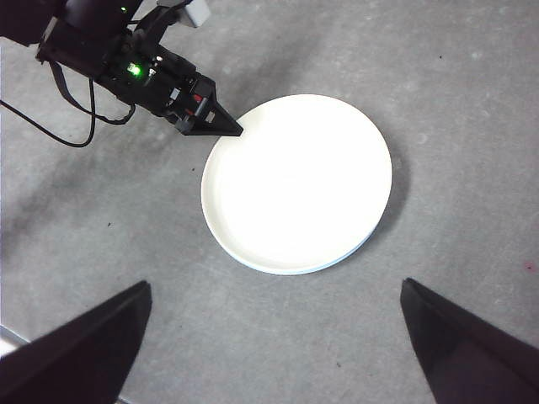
### gripper pushed 50 centimetres where it points... still short of the white plate located at 295,180?
Nope.

### From the wrist camera, does the white plate located at 295,180 show up left or right of the gripper?
Right.

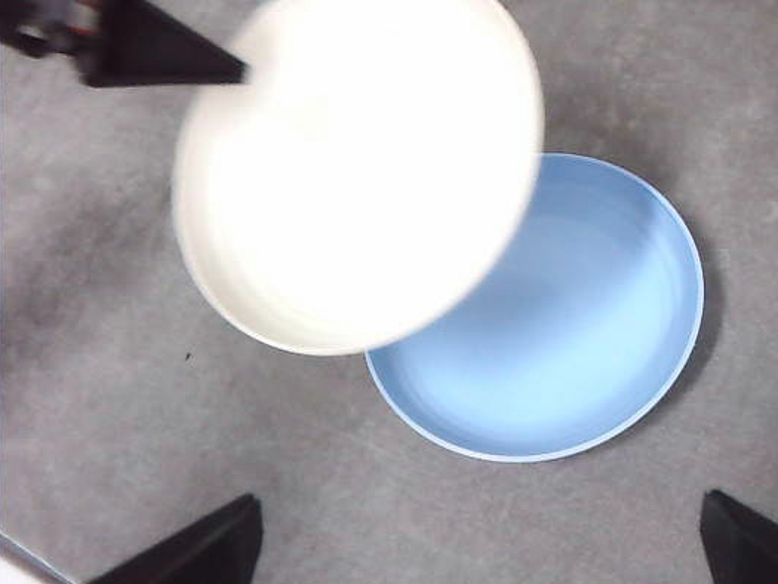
### gripper pushed 14 centimetres where it points... still short of the white plate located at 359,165?
Yep.

### From the wrist camera, does the white plate show up left or right of the gripper?
Left.

